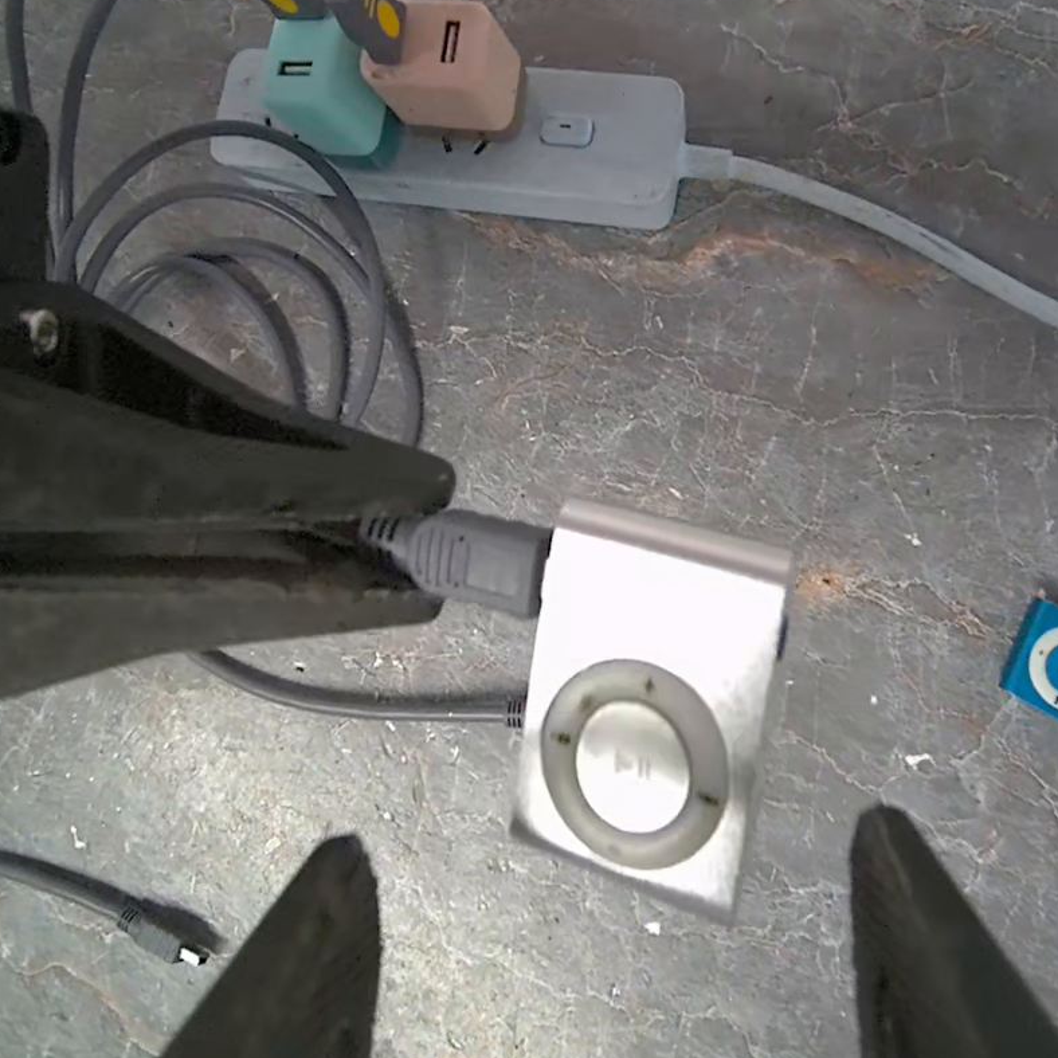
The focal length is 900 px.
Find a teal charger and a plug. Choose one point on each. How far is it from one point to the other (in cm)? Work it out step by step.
Teal charger: at (322, 104), depth ≈ 27.9 cm
Plug: at (457, 75), depth ≈ 27.0 cm
Gap in the image plane ≈ 4.3 cm
Depth gap = 27.9 - 27.0 = 0.9 cm
Straight-line distance = √(gap in the image plane² + depth gap²) = √(4.3² + 0.9²) = 4.4 cm
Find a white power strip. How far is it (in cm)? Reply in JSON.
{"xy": [591, 155], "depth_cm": 30.6}
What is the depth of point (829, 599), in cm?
29.0
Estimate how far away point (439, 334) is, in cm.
33.3
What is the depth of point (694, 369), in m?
0.31
